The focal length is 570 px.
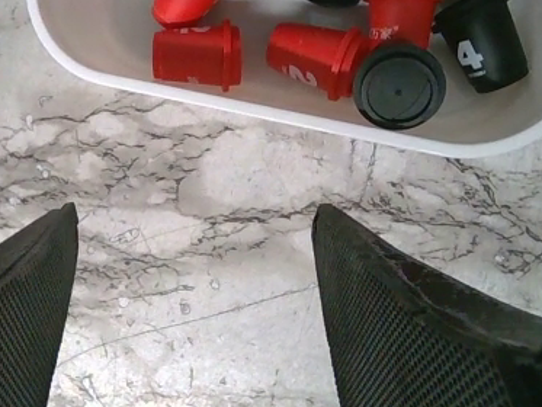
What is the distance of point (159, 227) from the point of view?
12.54 inches

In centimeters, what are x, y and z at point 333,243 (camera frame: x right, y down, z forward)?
(1.3, 0.9, 13.0)

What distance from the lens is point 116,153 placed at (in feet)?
1.04

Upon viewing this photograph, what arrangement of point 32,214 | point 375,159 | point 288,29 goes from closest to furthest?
point 288,29 < point 375,159 < point 32,214

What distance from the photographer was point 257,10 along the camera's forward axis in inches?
11.69

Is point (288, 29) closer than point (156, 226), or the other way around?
point (288, 29)

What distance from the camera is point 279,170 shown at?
309mm

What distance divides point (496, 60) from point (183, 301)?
0.20 metres

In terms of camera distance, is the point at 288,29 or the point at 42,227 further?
the point at 288,29

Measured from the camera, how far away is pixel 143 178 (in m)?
0.32

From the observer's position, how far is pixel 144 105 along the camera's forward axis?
0.31 metres

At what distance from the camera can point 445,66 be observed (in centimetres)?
29.1

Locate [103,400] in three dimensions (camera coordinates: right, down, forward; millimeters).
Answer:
(-98, 114, 332)

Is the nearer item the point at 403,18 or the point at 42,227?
the point at 42,227

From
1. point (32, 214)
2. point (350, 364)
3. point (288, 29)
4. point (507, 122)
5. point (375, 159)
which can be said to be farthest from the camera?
point (32, 214)

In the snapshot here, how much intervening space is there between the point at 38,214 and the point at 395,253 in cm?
26.6

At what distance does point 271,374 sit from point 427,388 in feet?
0.82

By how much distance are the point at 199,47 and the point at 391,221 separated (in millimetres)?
133

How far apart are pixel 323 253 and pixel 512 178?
0.19 metres

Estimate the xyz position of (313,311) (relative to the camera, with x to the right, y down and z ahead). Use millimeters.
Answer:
(21, 57, 315)

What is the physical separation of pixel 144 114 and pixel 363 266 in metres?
0.23

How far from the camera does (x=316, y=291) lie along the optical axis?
0.31 m

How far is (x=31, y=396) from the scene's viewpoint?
109 millimetres
